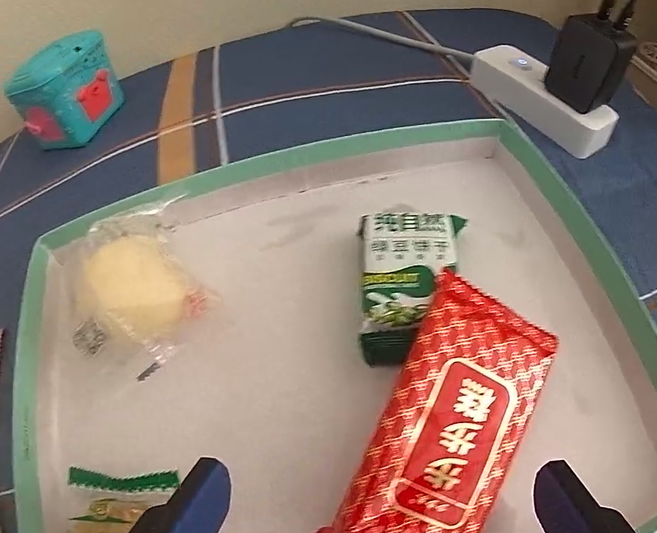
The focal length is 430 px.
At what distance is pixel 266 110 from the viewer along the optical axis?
0.296m

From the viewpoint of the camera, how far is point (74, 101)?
287 millimetres

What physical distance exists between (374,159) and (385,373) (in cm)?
12.5

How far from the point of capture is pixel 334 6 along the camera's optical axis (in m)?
0.398

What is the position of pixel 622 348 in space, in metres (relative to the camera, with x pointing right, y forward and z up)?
(0.139, 0.167, -0.034)

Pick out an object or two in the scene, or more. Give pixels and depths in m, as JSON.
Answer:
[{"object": "black charger", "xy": [590, 63], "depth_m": 0.216}, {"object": "red packet", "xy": [440, 430], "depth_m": 0.139}, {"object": "green packet", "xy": [407, 283], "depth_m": 0.172}, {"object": "teal box", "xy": [65, 88], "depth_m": 0.273}, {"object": "green-and-white wafer packet", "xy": [113, 515], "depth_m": 0.129}, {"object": "green-rimmed tray", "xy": [538, 168], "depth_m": 0.217}]

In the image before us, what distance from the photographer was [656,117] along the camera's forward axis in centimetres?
30.0

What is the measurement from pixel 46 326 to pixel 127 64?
0.306 m

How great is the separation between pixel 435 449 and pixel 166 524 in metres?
0.097

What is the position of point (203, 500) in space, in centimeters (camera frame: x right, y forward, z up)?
(-3.1, 8.6, -5.3)

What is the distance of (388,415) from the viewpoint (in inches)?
5.57

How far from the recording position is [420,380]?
0.477 feet

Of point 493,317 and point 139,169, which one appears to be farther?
point 139,169

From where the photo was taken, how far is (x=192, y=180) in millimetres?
222

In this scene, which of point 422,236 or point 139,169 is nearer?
point 422,236

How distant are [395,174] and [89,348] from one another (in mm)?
187

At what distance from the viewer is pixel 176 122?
30.1 cm

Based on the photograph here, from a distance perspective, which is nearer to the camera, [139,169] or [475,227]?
[475,227]
